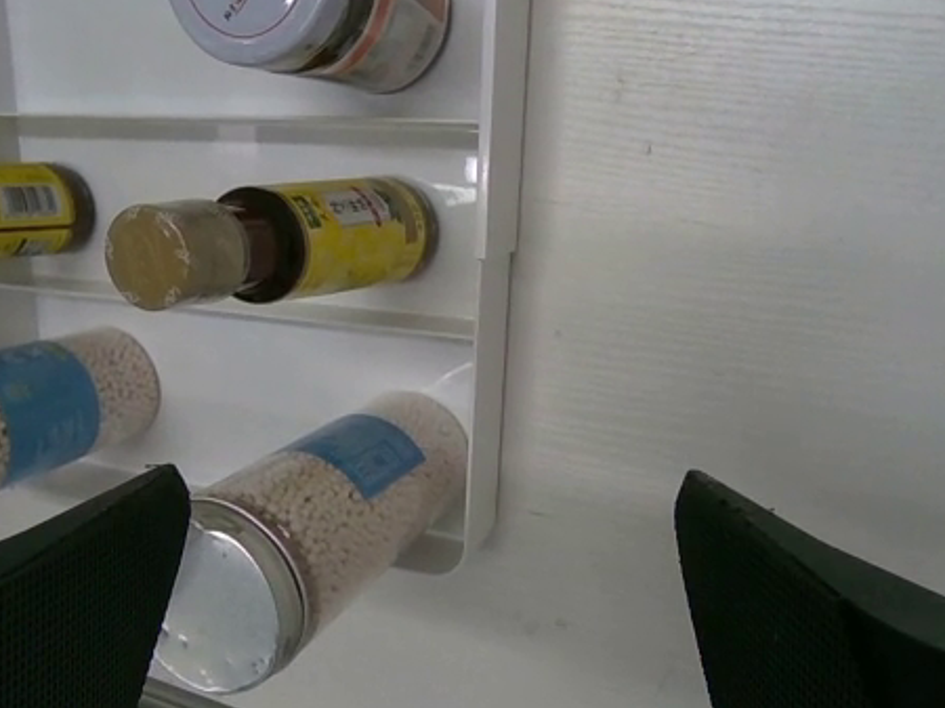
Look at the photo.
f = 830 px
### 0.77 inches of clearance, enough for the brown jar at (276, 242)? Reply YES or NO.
NO

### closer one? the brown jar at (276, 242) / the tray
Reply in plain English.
That's the brown jar.

